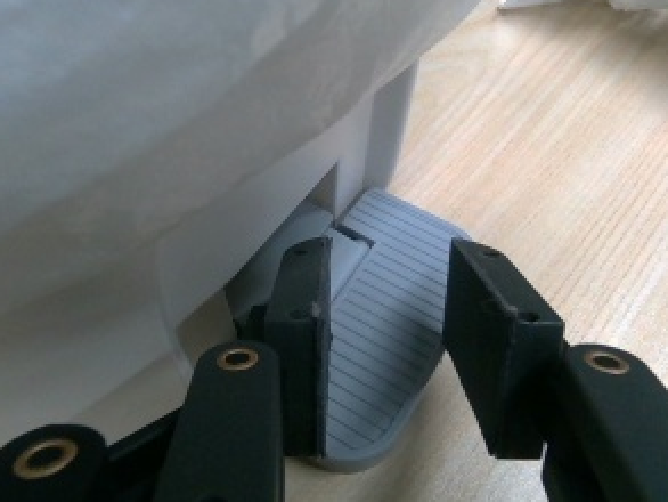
Now find how far the spot at pixel column 666, row 90 is from the spot at pixel column 254, row 217. Measure in cm. Answer in JSON. -> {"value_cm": 18.6}
does the camera sit more than 10 cm from the spot at pixel column 616, row 345
Answer in JSON. -> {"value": true}
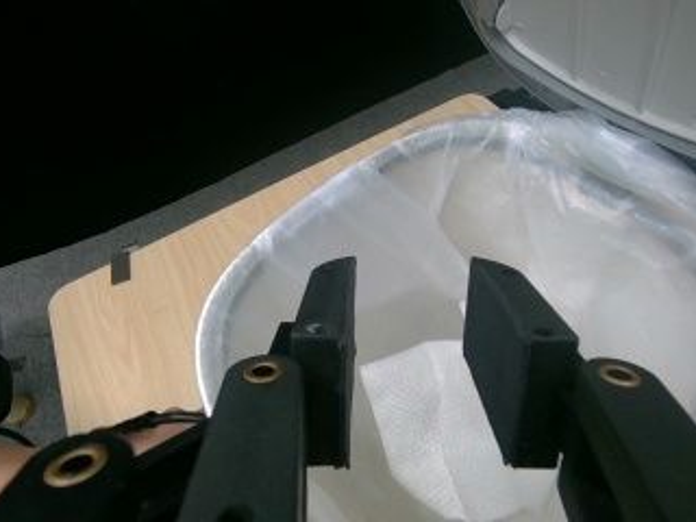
Now find how far the spot at pixel column 129, row 201 is from the spot at pixel column 610, row 109. Measure in cm. Answer in JSON. -> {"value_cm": 128.9}
does the camera sit more than 10 cm from the spot at pixel column 612, row 340
Answer in JSON. -> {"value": true}
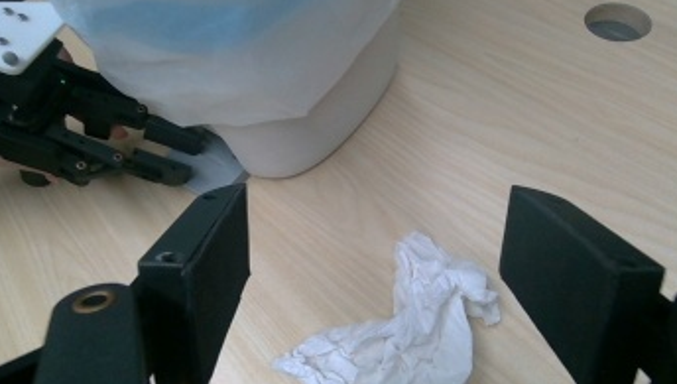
Now find how far the spot at pixel column 270, row 207 is from the spot at pixel column 372, row 119. Measure in cm. Answer in JSON. -> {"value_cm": 10.6}
does the camera sit more than 4 cm from the spot at pixel column 191, row 323
Answer in JSON. -> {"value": true}
